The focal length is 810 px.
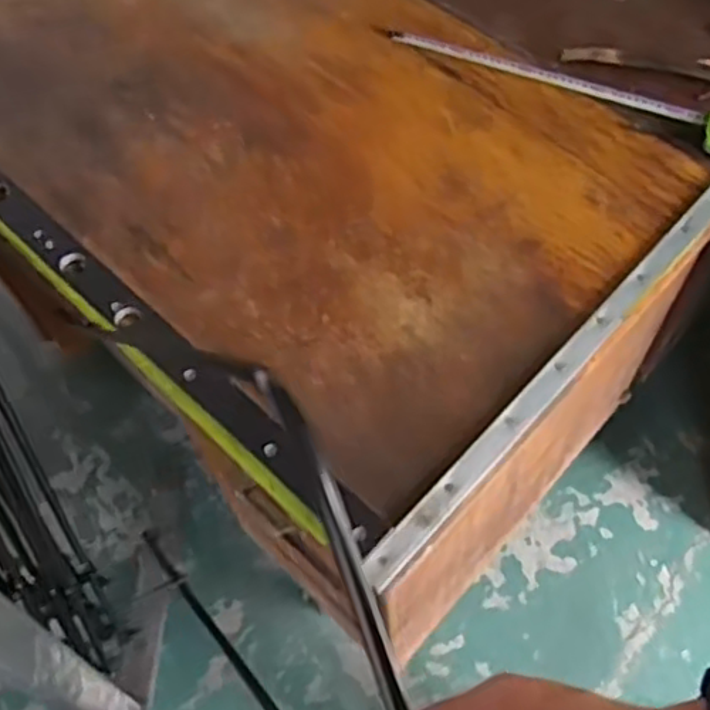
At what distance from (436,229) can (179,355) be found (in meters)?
0.31

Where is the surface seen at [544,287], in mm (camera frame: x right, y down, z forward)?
(203, -72, 846)

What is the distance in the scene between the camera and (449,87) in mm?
1031

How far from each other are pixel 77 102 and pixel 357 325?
1.608 ft

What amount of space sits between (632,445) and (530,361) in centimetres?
84.0

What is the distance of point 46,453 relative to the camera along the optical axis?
1.59 meters

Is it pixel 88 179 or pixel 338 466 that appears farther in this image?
pixel 88 179

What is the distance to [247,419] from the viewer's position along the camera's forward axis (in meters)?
0.81

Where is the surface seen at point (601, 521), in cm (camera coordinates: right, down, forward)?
(46.3, 31.2, 149.8)

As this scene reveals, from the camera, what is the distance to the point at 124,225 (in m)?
0.94

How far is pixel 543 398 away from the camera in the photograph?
2.621 ft

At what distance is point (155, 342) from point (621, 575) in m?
0.99

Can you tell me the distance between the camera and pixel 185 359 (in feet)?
2.77

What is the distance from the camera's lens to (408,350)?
846 millimetres

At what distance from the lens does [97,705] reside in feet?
3.67

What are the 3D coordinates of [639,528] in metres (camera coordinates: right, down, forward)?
(0.532, 0.325, 1.485)

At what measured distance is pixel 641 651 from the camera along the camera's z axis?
4.565 ft

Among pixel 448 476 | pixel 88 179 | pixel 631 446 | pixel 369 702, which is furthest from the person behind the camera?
pixel 631 446

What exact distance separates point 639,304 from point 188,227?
1.693 feet

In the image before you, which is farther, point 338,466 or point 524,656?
point 524,656

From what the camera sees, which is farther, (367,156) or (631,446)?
(631,446)

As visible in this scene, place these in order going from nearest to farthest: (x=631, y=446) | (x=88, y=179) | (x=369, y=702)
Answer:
(x=88, y=179) < (x=369, y=702) < (x=631, y=446)

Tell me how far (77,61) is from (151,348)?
0.47 metres
